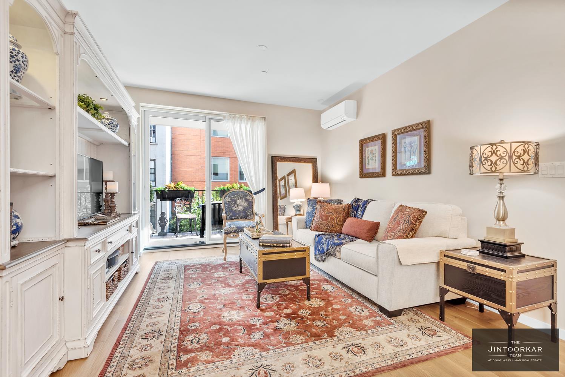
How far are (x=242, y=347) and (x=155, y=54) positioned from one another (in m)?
3.29

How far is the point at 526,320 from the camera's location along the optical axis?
6.95 ft

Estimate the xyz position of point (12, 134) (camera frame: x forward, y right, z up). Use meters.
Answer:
(1.56, -1.61, 0.32)

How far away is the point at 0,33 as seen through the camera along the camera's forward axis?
3.71 feet

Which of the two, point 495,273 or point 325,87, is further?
point 325,87

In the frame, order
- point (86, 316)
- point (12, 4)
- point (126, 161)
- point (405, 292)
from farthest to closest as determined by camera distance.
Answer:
point (126, 161)
point (405, 292)
point (86, 316)
point (12, 4)

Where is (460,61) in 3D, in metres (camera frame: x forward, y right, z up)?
(2.68, 1.82, 1.30)

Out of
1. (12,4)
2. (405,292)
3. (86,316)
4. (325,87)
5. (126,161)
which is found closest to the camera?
(12,4)

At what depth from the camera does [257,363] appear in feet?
5.20

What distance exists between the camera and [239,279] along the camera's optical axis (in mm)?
3076

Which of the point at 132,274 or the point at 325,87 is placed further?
the point at 325,87

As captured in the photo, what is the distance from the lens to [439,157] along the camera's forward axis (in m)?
2.92

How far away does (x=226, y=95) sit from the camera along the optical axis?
459 cm

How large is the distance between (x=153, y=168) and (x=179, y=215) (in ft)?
3.10

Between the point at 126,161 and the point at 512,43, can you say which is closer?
the point at 512,43

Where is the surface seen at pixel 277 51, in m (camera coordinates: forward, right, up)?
(3.10, -0.06, 1.62)

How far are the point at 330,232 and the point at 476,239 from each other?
5.06 feet

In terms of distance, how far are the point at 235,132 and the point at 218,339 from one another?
365 centimetres

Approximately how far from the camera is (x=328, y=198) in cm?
496

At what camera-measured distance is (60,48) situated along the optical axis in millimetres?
1660

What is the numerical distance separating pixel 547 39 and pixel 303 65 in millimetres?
2319

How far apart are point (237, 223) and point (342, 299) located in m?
2.12

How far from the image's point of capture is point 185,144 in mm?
4758
